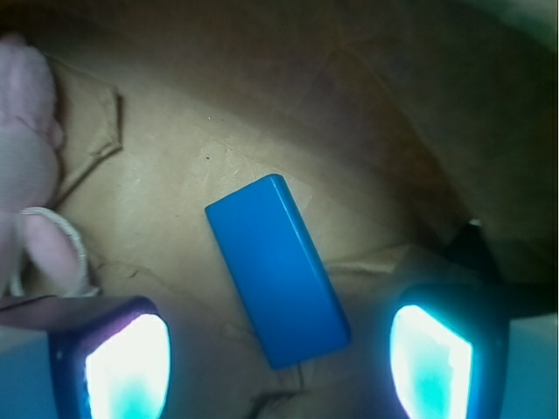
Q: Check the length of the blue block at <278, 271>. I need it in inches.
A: Estimated 2.5 inches.
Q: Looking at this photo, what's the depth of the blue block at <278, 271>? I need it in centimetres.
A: 9.9 centimetres, roughly.
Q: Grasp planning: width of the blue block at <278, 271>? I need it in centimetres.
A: Something like 3.0 centimetres.
